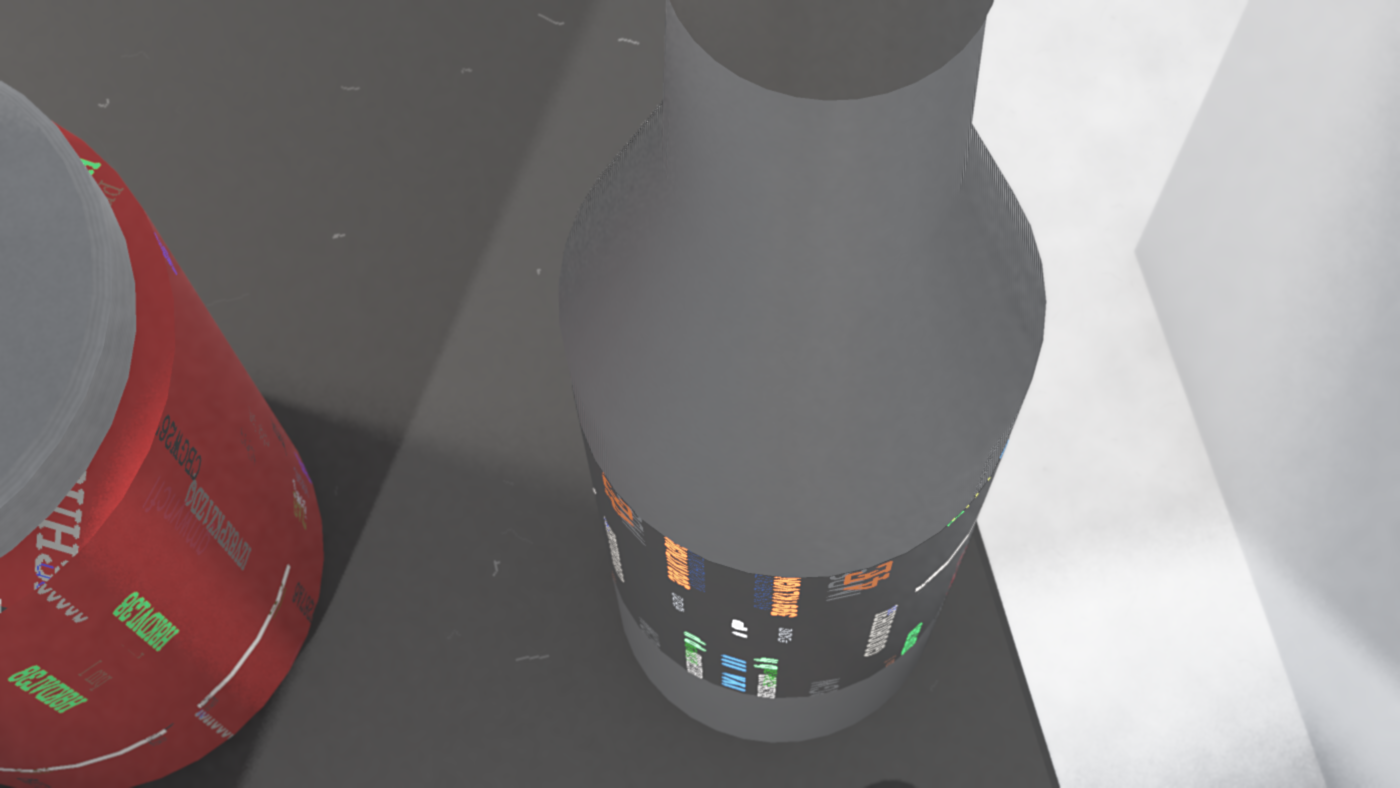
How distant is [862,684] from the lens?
33.2cm

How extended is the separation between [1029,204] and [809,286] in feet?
3.680

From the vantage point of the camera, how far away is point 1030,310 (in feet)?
0.774

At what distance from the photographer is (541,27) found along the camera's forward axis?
417mm

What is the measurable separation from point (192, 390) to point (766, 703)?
4.34 inches

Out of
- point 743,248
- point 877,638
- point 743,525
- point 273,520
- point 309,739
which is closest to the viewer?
point 743,248

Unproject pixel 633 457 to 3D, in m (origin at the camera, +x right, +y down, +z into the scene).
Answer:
(-0.008, 0.008, 0.237)

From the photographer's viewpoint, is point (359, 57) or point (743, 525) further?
point (359, 57)

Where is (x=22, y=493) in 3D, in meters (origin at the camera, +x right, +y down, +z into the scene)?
(-0.084, 0.012, 0.248)

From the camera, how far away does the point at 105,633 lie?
0.941 ft

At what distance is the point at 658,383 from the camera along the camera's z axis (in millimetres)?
225

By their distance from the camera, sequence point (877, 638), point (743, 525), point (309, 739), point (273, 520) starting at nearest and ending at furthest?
point (743, 525) < point (877, 638) < point (273, 520) < point (309, 739)

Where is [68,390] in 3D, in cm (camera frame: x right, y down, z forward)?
(-7.9, 0.0, 24.9)

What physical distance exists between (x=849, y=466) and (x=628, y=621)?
0.410ft

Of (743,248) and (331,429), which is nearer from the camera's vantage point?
(743,248)

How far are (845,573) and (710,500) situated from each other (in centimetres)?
3.0

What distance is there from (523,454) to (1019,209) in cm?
16.6

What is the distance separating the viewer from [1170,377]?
1.257 m

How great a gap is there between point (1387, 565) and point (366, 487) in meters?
0.743

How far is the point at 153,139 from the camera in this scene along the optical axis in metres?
0.409

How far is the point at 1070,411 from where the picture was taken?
1.250m

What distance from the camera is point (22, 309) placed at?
0.253m

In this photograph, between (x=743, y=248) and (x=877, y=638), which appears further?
(x=877, y=638)
